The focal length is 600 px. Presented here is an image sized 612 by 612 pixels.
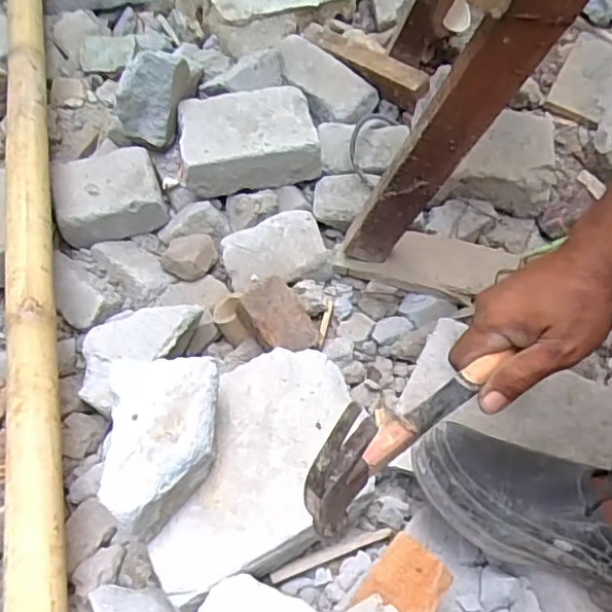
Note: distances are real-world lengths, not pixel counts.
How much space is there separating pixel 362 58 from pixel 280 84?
140 millimetres

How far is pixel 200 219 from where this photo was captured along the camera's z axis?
2.878ft

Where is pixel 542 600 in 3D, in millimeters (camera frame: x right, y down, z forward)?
(212, 263, 532)

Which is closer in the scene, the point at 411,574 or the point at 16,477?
the point at 411,574

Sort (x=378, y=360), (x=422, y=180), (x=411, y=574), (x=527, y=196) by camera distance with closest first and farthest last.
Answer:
1. (x=411, y=574)
2. (x=422, y=180)
3. (x=378, y=360)
4. (x=527, y=196)

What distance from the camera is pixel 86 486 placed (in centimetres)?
68.9

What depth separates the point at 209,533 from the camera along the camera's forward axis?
1.880ft

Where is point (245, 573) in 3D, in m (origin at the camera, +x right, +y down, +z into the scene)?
(-0.056, 0.249, 0.560)

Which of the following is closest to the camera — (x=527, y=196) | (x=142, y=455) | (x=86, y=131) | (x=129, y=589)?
(x=142, y=455)

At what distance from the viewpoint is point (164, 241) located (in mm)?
900

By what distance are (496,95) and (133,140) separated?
0.596 metres

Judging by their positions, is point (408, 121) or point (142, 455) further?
point (408, 121)

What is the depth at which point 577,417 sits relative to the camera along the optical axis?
0.642m

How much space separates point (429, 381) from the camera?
675 millimetres

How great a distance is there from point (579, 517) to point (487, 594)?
113 millimetres

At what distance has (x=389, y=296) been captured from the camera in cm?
79.9

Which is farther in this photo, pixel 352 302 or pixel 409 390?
pixel 352 302

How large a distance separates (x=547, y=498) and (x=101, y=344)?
0.511 m

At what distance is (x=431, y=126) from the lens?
60.4 cm

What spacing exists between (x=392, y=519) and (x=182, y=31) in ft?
3.069

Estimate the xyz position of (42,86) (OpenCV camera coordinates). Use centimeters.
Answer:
(-38.9, -32.4, 88.6)

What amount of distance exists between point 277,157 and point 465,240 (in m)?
0.298

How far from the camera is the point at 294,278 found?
841 millimetres
